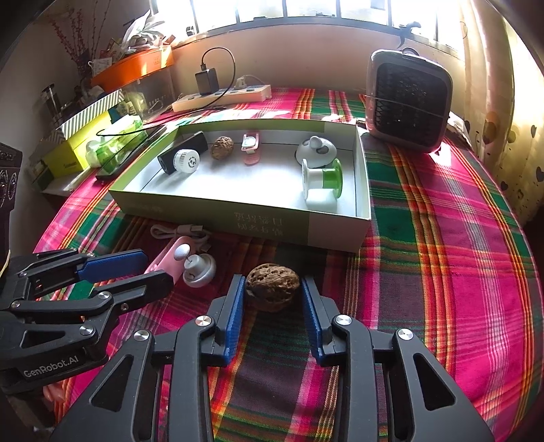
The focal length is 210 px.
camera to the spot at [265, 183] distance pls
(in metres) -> Roughly 0.197 m from the viewpoint.
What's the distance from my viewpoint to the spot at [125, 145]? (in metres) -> The spot at [125, 145] sits about 0.322 m away.
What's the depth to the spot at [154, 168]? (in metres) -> Approximately 0.229 m.
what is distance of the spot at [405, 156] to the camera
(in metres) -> Roughly 0.216 m from the viewpoint.
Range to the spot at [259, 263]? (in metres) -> It's 0.144 m away.
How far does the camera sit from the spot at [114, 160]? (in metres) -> Approximately 0.303 m.
